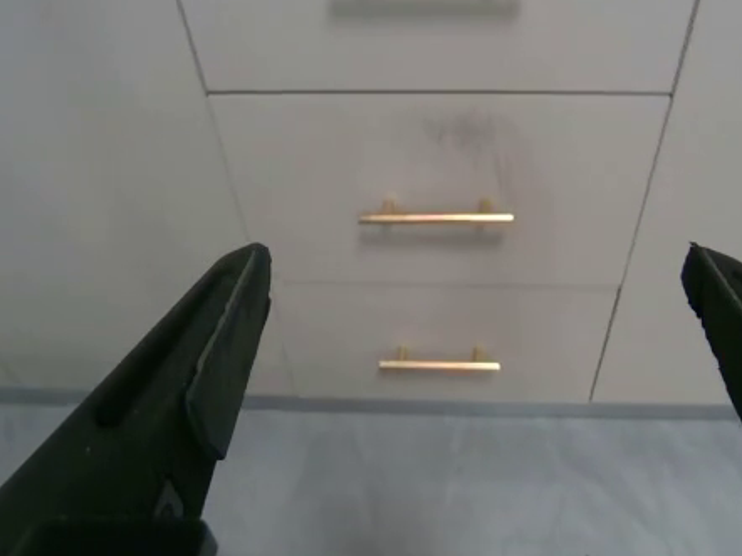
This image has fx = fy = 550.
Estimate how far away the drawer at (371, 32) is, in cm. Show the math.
Real size ≈ 39.0 cm
Edge pixels: (192, 32), (684, 32)
Size in the image = 684 - 192 = 492 px
Depth = focal length · real size / size in the image = 550 · 39.0 / 492 = 43.6 cm
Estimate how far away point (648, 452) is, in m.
0.788
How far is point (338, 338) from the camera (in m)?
0.685
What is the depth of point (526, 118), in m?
0.475
